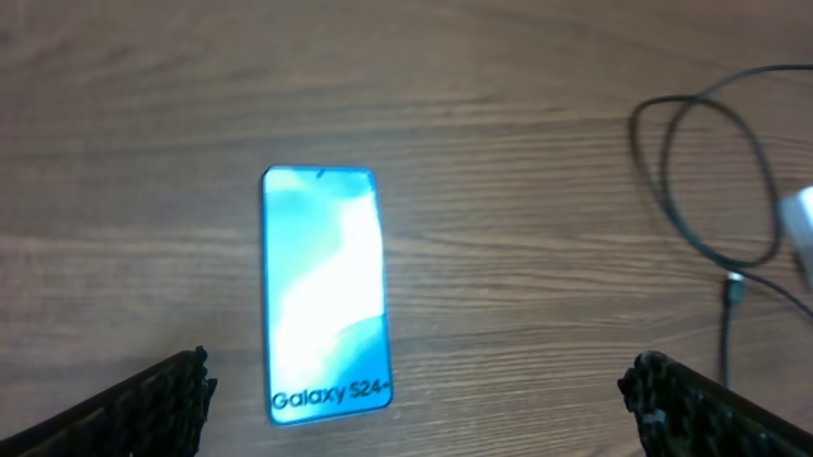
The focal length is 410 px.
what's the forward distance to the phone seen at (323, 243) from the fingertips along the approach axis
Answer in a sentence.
Moving straight along its axis, the tool tip reaches the level of the phone seen at (323, 243) after 164 millimeters.
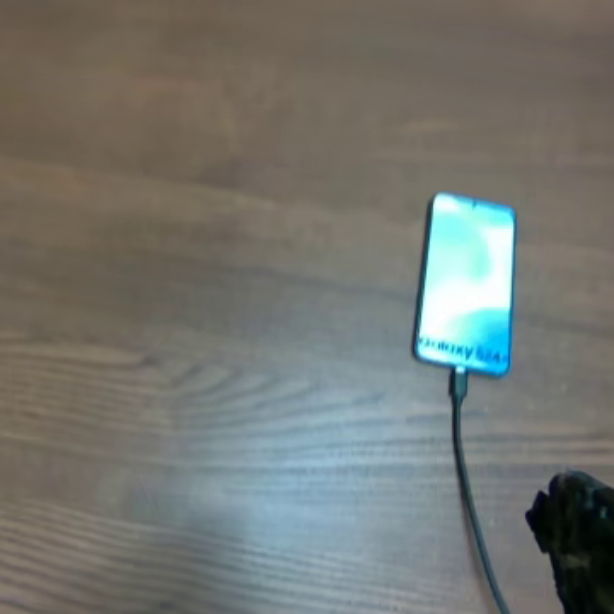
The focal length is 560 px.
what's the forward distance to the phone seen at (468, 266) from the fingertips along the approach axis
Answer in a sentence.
Moving straight along its axis, the tool tip reaches the level of the phone seen at (468, 266) after 363 millimeters.
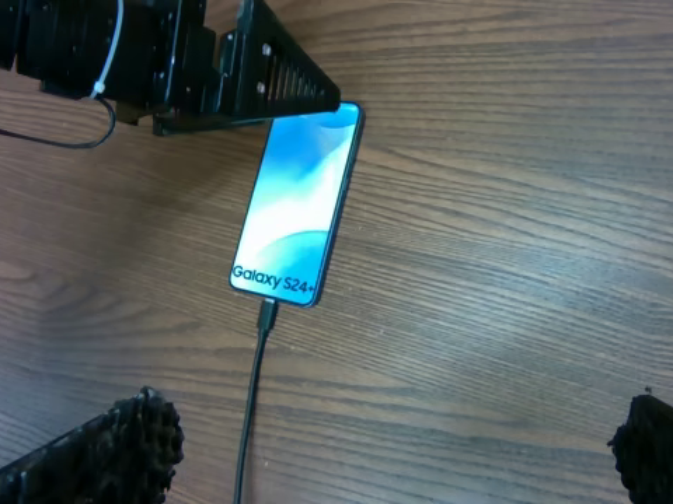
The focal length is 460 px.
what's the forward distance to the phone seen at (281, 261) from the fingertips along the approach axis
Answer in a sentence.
Moving straight along its axis, the tool tip reaches the level of the phone seen at (281, 261) after 231 millimeters.
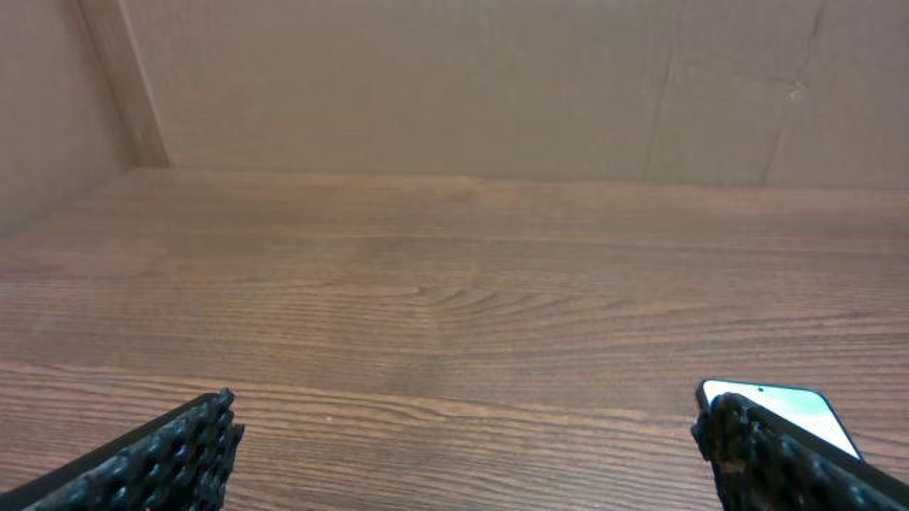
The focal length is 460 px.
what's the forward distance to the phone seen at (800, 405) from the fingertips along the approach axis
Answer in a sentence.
Moving straight along its axis, the tool tip reaches the level of the phone seen at (800, 405) after 145 millimeters.
